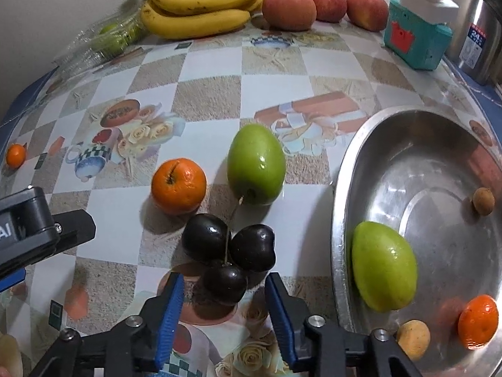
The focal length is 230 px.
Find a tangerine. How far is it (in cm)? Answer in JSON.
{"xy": [179, 183], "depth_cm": 13.3}
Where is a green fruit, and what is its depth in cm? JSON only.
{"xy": [383, 259], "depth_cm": 9.2}
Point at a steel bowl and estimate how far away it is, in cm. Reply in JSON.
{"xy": [412, 171], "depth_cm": 13.1}
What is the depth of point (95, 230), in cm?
12.1
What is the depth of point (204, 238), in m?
0.127
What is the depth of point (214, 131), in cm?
17.5
